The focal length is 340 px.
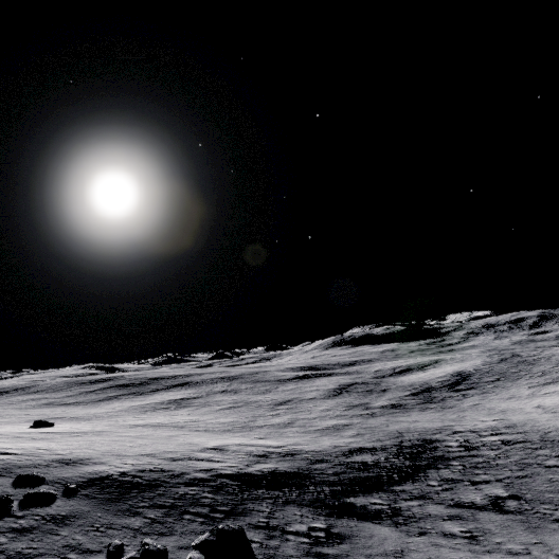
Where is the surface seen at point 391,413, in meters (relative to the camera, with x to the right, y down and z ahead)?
(12.59, 15.13, 37.65)

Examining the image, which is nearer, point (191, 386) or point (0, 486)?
point (0, 486)

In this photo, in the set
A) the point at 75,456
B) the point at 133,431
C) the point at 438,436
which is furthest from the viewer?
the point at 133,431

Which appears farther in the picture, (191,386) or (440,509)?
(191,386)

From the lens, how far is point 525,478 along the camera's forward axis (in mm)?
19566

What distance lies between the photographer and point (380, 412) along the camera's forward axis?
3851 centimetres

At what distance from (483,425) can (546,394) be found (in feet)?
54.1

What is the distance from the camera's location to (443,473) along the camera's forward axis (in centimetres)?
2066

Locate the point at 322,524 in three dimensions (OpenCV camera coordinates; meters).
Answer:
(1.85, 10.37, 14.39)

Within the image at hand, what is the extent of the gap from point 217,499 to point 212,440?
1171cm

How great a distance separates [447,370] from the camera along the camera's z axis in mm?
64206

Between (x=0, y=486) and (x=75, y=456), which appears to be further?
(x=75, y=456)

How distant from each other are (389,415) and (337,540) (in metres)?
25.8

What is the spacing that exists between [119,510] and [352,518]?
385 inches

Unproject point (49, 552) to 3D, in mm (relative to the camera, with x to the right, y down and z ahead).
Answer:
(-6824, 8170, 10579)

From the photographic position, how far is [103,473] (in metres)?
17.1

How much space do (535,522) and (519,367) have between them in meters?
49.1

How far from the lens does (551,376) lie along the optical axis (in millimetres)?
47048

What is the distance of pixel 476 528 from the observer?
48.3 ft

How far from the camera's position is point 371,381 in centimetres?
6433

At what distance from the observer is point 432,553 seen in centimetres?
1280

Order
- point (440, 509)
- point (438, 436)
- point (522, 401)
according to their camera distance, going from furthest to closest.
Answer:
point (522, 401)
point (438, 436)
point (440, 509)

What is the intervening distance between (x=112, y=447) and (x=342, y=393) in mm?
38326
